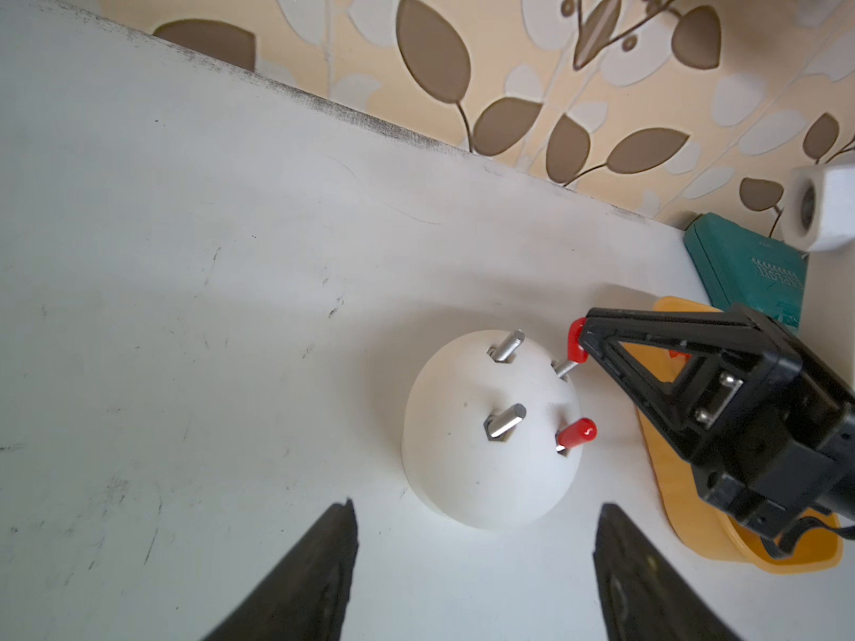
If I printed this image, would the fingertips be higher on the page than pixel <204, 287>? no
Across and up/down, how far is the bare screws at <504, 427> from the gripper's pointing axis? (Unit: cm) 1.4 cm right, 4.0 cm down
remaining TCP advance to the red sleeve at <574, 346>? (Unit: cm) 11.7 cm
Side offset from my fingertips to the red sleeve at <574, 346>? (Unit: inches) 2.2 in right
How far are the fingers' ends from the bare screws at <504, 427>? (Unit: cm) 8.7 cm
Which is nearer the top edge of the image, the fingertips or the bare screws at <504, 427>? the bare screws at <504, 427>
